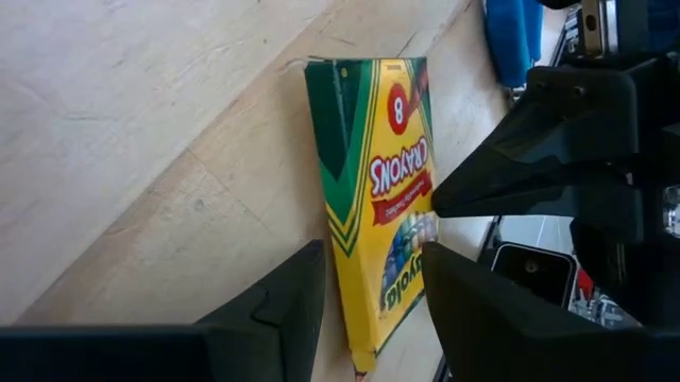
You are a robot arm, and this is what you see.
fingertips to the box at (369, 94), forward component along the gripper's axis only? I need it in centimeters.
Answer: Something like 1.8 cm.
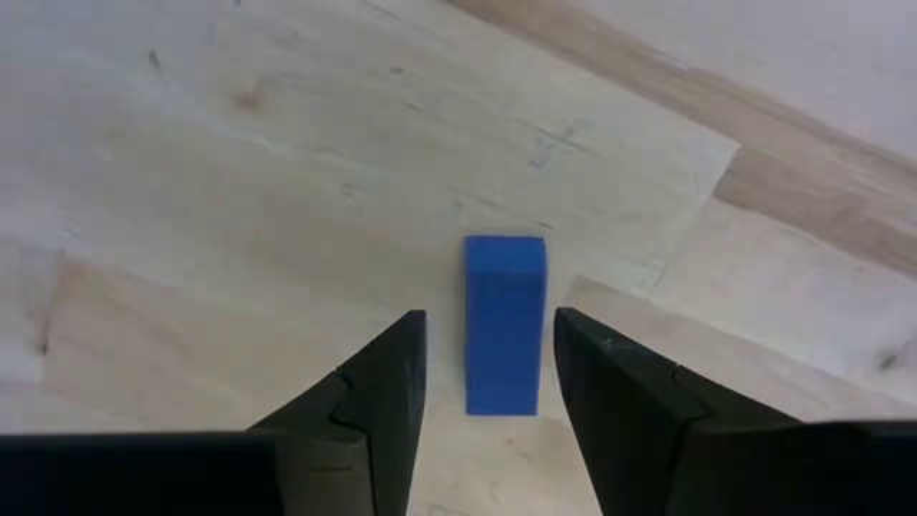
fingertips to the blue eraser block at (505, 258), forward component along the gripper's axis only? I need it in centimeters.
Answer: Something like 1.1 cm.
